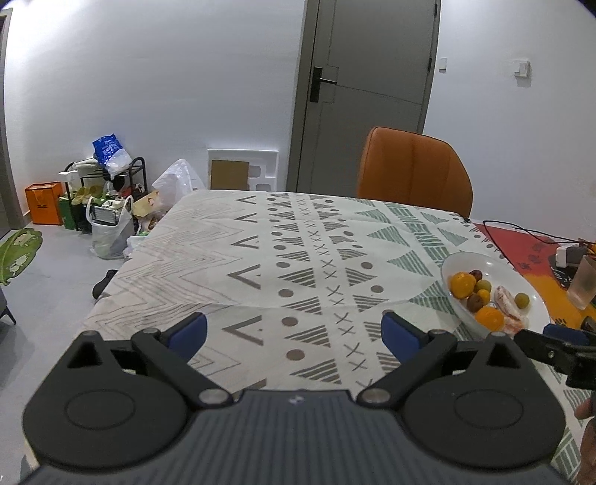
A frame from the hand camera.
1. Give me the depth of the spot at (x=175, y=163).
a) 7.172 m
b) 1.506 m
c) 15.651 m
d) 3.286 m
b
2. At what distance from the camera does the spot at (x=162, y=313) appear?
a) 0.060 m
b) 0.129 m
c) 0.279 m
c
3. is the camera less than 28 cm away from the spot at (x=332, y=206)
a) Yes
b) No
b
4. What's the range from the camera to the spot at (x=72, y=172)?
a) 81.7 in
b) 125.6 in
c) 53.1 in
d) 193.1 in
c
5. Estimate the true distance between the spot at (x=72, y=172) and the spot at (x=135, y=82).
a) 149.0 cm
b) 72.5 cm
b
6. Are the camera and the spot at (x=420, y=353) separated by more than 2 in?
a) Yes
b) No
a
